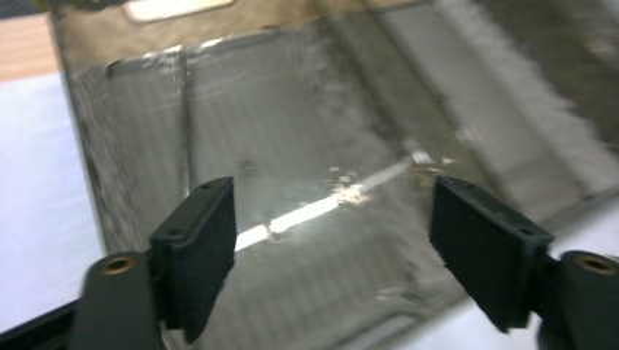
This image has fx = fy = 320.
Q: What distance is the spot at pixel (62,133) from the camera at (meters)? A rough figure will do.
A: ~0.23 m
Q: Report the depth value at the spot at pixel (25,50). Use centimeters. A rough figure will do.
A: ~26 cm
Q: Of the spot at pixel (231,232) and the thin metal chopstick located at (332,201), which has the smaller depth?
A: the spot at pixel (231,232)
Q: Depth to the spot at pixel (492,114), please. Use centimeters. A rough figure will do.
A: ~29 cm
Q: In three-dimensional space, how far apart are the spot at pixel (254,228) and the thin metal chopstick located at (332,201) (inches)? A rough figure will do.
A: ~2 in
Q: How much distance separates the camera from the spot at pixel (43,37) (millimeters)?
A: ~272 mm
